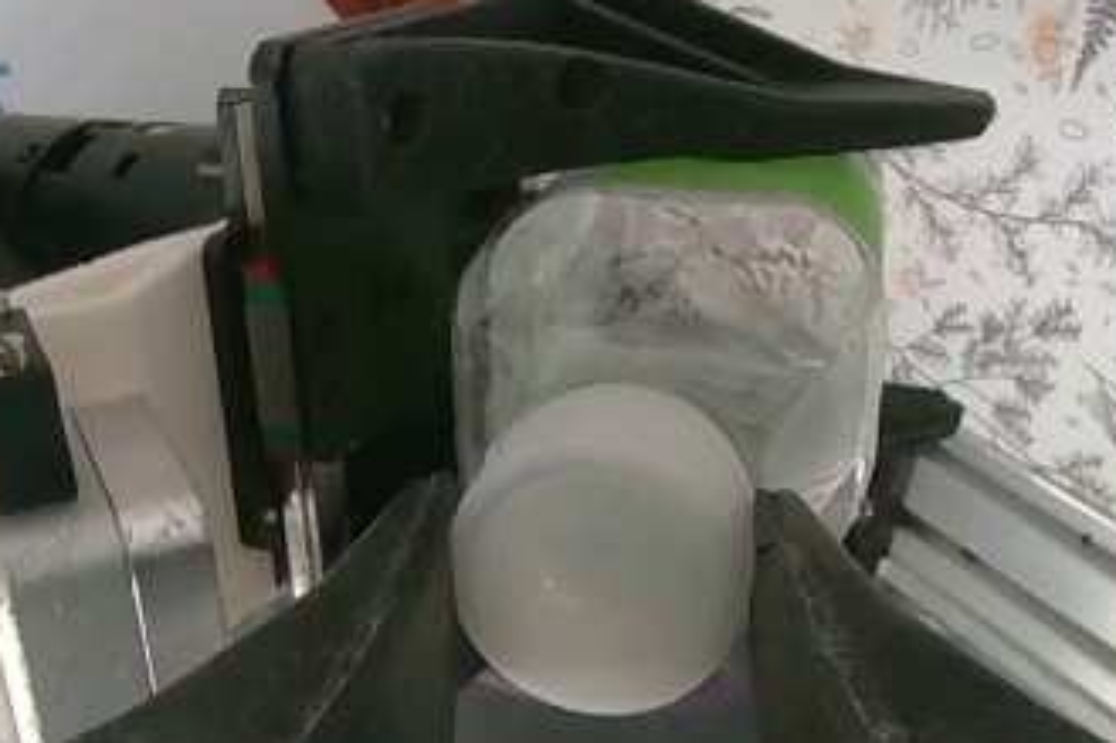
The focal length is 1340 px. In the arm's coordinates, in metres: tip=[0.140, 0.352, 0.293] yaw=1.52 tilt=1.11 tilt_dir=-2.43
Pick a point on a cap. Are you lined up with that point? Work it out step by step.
Cap: pixel (598, 544)
Going straight down, the gripper lands at: (875, 466)
Gap right in the picture ≈ 0.011 m, after correcting for the viewing angle (in raw pixels, the point is left of the landing spot)
Gap up in the picture ≈ 0.001 m
Picture right, in the arm's axes = (cos(yaw), sin(yaw)) = (cos(1.52), sin(1.52)) = (0.051, 0.999)
Picture up, in the arm's axes = (-sin(yaw), cos(yaw)) = (-0.999, 0.051)
Move = gap right × picture right + gap up × picture up = 0.011 × (0.051, 0.999) + 0.001 × (-0.999, 0.051) = (0.000, 0.011) m
New position = tip + move = (0.140, 0.352) + (0.000, 0.011) = (0.140, 0.363) m
Length of the move = √(0.000² + 0.011²) = 0.011 m
Lined up (within 0.02 m)? 0.011 < 0.02, so yes
